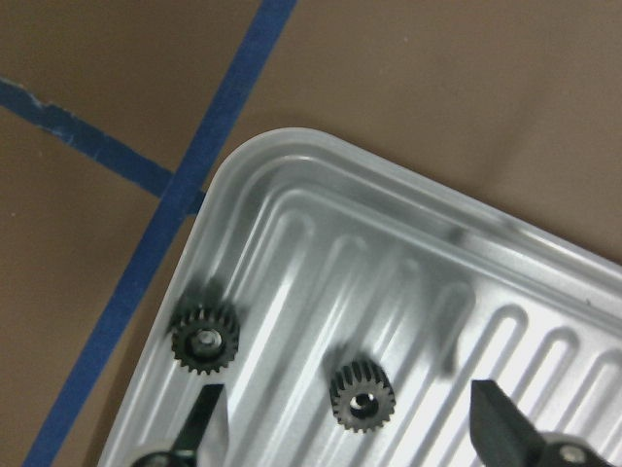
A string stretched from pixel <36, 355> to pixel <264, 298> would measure 88 millimeters.
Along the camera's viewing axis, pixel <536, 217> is 150 millimeters out.
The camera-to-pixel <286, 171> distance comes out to 148 millimeters.
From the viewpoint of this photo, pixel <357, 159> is 147 millimeters away.
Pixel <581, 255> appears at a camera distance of 150 millimeters.
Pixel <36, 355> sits 164 millimeters from the camera.
